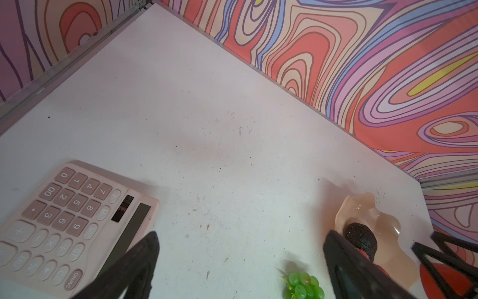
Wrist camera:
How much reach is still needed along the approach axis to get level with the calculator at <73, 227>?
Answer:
8.3 centimetres
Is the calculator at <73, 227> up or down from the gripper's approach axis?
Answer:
down
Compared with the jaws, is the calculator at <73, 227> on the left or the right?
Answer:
left
